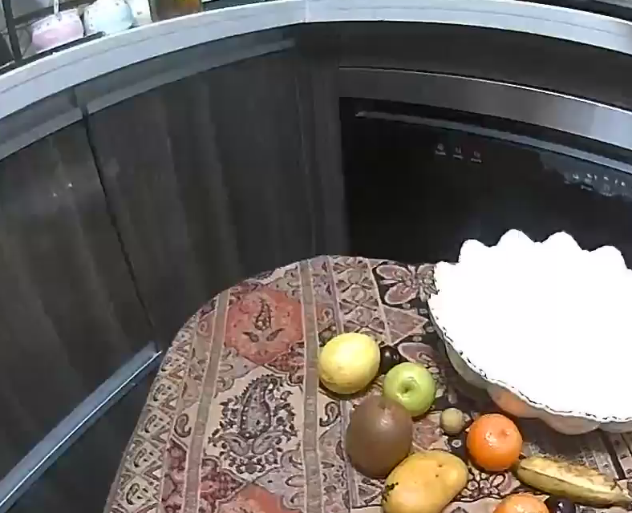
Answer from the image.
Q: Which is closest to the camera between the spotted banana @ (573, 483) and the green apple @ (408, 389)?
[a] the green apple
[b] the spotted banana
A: b
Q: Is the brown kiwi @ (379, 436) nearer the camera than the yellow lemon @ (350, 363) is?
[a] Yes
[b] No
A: a
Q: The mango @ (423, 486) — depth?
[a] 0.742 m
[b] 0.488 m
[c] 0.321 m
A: c
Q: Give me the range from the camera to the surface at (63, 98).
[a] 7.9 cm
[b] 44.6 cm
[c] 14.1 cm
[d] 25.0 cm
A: b
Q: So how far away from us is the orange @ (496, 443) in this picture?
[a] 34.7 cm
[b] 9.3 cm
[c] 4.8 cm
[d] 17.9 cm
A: a
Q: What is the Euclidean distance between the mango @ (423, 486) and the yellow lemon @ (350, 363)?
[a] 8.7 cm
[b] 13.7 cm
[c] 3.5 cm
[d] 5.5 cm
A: b
